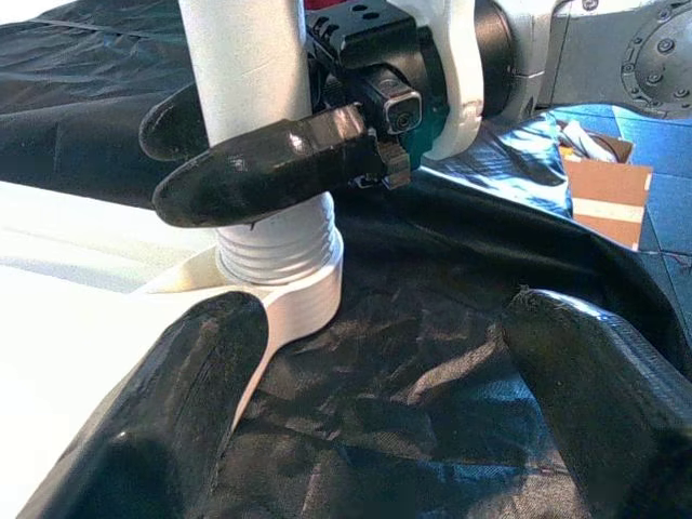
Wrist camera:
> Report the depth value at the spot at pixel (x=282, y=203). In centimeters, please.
12.2 cm
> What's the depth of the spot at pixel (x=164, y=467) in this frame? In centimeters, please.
6.1 cm
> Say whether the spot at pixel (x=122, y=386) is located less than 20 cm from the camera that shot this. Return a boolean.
True
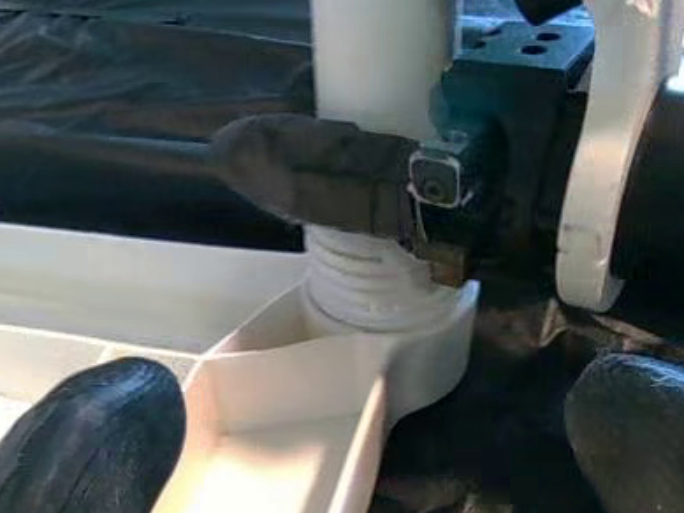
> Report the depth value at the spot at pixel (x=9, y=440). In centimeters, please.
7.0 cm
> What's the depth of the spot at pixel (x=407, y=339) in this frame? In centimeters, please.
18.6 cm
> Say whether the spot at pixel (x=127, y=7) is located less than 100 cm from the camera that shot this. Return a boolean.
True
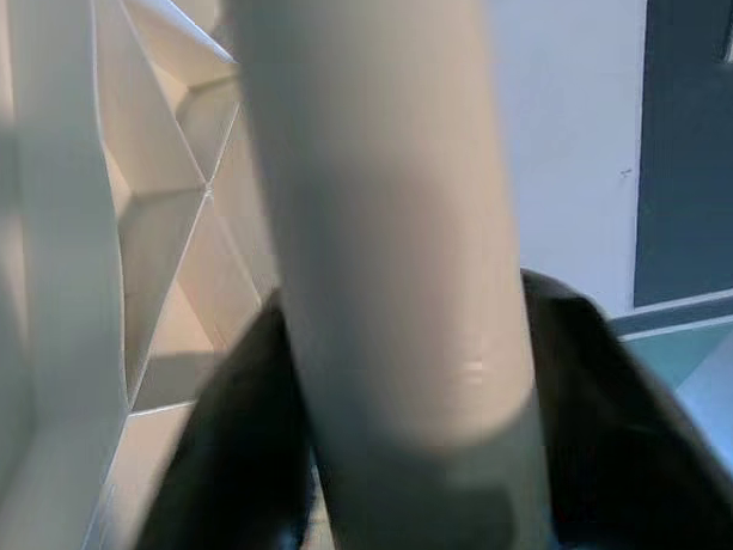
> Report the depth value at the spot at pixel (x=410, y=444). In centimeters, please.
5.9 cm
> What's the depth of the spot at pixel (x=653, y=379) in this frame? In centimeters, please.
6.2 cm
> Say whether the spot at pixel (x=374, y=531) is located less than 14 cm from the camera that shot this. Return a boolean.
True
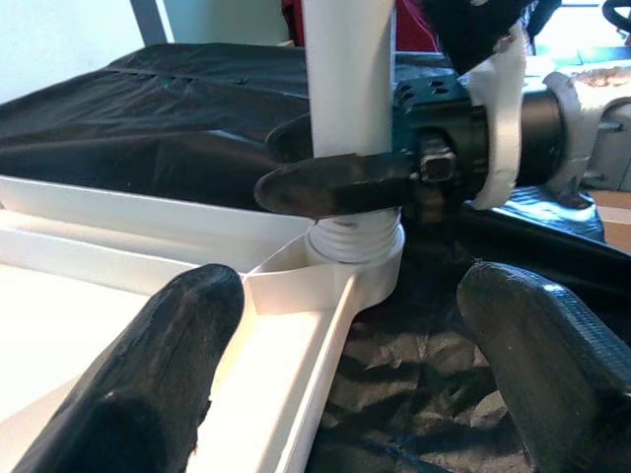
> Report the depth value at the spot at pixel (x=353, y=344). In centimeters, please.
19.2 cm
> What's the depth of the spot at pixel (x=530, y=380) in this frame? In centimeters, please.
7.5 cm
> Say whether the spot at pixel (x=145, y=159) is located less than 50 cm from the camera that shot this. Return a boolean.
True
